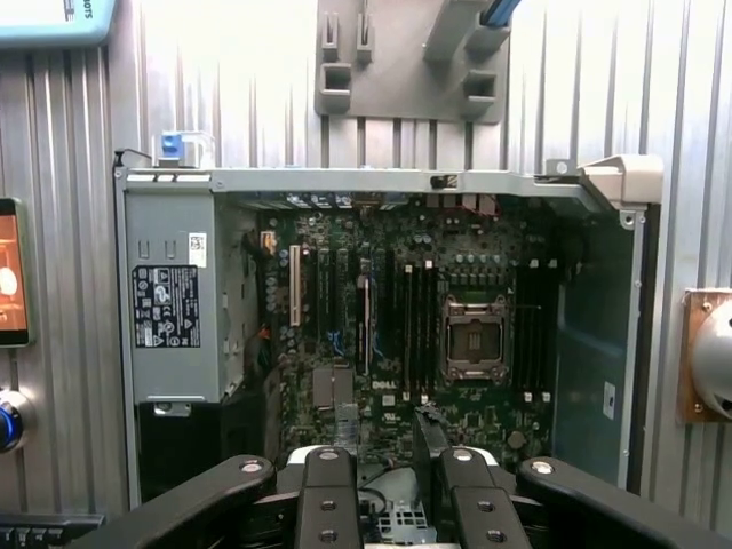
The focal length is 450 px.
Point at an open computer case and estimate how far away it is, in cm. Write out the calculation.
Pixel: (170, 285)
Edge pixels: (123, 334), (641, 317)
Apparent size = √((641 − 123)² + (334 − 317)²) = 518 px
Real size ≈ 40.2 cm
Depth = focal length × real size ÷ apparent size = 450 × 40.2 ÷ 518 = 34.9 cm
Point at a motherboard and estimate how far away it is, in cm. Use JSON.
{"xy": [378, 332], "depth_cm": 49.7}
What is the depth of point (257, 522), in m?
0.091
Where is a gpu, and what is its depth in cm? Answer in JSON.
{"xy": [395, 520], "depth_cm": 50.8}
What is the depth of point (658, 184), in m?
0.339
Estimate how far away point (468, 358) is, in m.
0.499
